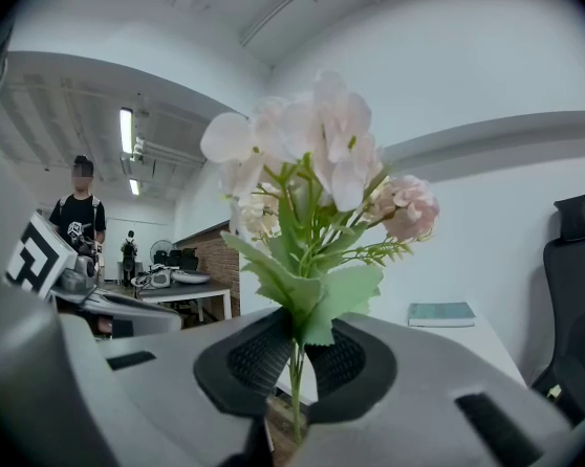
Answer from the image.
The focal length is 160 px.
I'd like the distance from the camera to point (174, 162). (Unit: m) 2.60 metres
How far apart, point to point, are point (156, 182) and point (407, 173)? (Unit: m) 5.44 metres
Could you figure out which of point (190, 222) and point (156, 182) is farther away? point (156, 182)
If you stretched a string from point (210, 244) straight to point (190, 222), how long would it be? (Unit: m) 1.07 metres
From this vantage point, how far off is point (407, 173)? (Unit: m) 0.61 metres
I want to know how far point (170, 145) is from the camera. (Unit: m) 2.38 metres
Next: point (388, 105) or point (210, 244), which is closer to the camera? point (388, 105)
